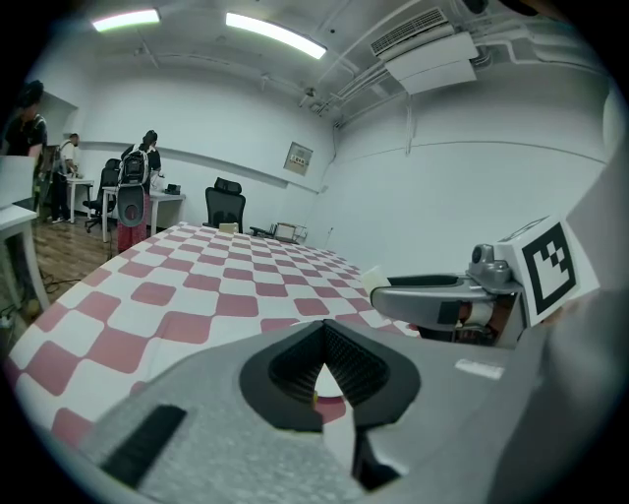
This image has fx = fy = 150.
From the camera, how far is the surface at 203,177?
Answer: 200 centimetres
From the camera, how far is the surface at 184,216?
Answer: 204 centimetres
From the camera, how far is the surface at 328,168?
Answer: 279 centimetres
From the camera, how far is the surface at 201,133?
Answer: 166 centimetres
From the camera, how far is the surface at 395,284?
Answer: 17 centimetres
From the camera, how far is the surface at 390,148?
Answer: 160 centimetres
